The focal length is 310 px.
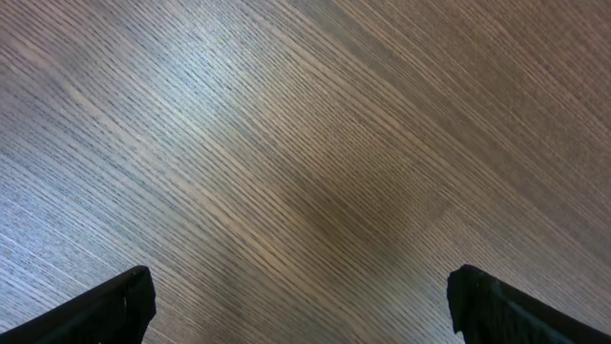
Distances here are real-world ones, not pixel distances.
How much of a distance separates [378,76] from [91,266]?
188mm

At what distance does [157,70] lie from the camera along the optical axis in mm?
162

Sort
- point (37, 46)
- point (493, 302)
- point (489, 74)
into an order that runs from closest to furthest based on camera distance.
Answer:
point (493, 302), point (37, 46), point (489, 74)

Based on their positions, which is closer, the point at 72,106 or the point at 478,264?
the point at 72,106

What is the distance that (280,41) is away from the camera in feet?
0.552

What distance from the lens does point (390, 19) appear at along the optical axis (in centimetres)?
17.5

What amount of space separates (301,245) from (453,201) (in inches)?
3.76

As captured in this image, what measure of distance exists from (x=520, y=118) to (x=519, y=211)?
0.058 m

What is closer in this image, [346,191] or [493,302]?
[493,302]

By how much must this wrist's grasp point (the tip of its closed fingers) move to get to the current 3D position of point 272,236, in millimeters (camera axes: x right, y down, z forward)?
(-18, 2, 79)

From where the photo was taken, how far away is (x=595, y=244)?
0.200 meters

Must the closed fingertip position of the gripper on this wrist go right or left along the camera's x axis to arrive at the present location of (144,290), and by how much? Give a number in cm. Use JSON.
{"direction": "left", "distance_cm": 4.7}

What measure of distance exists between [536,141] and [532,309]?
163 mm

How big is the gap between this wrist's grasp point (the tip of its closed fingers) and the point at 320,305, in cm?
9.6

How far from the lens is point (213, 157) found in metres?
0.168

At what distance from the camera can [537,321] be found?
0.206 ft

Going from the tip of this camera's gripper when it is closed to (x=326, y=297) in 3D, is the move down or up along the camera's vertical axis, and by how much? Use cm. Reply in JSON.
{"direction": "down", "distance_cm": 3.9}

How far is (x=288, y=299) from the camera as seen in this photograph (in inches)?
7.01

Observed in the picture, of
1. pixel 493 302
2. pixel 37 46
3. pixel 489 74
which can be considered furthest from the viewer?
pixel 489 74

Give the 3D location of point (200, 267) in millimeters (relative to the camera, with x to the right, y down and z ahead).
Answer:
(-59, 52, 171)

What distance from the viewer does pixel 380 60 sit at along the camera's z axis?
0.176m

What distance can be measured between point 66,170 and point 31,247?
44 mm

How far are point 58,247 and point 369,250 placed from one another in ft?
0.554

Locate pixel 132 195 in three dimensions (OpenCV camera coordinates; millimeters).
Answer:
(-93, 12, 164)

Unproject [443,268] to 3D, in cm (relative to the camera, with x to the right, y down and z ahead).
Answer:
(8.4, 5.8, 18.9)

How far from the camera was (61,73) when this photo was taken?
0.156 meters
